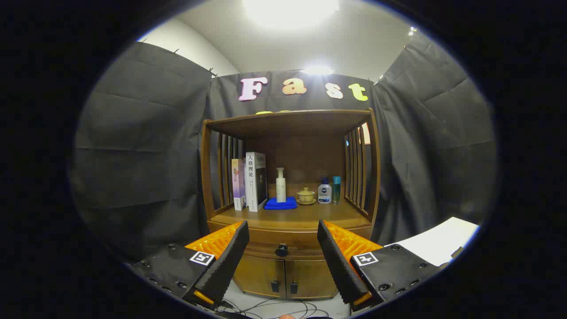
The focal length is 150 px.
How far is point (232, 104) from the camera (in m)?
1.190
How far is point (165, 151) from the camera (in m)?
0.700
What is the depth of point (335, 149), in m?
0.712
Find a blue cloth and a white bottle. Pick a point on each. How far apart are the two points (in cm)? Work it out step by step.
Blue cloth: pixel (290, 204), depth ≈ 58.3 cm
White bottle: pixel (280, 180), depth ≈ 63.6 cm
Gap across the image ≈ 11.5 cm
Depth gap = 63.6 - 58.3 = 5.3 cm
Distance = √(gap across the image² + depth gap²) = √(11.5² + 5.3²) = 12.7 cm
